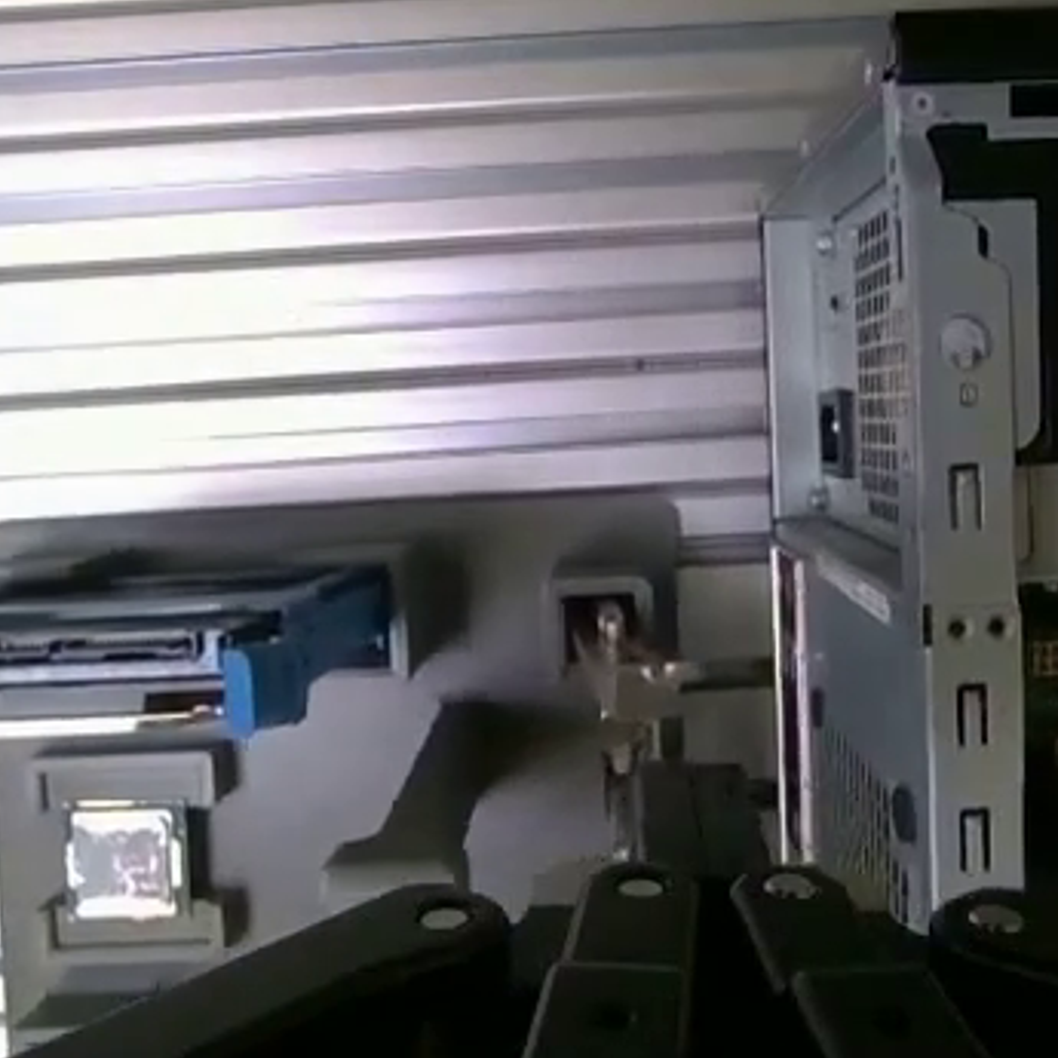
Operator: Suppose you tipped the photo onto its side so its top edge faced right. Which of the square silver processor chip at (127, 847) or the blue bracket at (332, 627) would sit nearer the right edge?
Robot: the blue bracket
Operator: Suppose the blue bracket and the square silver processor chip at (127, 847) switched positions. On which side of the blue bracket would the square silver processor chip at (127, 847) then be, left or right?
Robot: right
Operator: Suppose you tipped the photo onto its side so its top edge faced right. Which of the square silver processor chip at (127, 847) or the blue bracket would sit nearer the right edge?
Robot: the blue bracket
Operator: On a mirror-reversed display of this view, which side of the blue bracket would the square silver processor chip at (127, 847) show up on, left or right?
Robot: right
